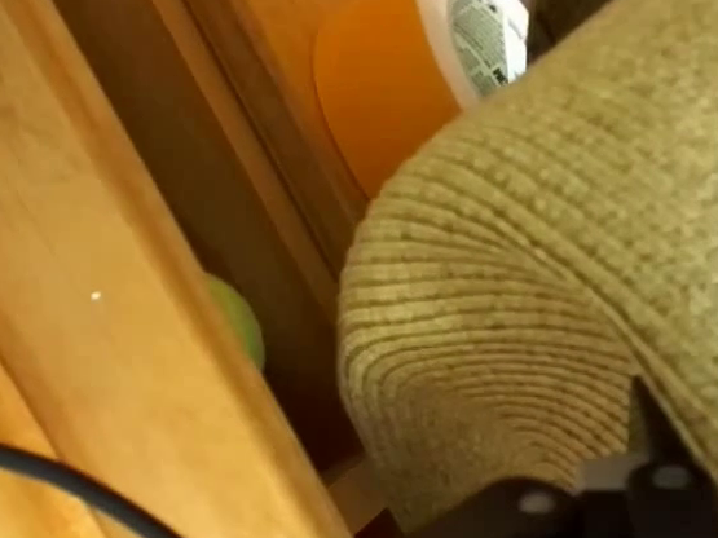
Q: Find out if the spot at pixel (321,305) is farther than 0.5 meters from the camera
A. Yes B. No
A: B
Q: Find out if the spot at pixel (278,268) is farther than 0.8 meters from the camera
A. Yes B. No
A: B
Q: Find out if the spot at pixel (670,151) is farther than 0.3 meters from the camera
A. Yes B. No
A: B
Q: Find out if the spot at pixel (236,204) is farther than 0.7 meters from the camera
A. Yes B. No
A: B
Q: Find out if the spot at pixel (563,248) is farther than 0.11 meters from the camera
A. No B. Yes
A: B
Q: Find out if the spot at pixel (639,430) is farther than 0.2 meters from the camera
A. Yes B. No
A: B
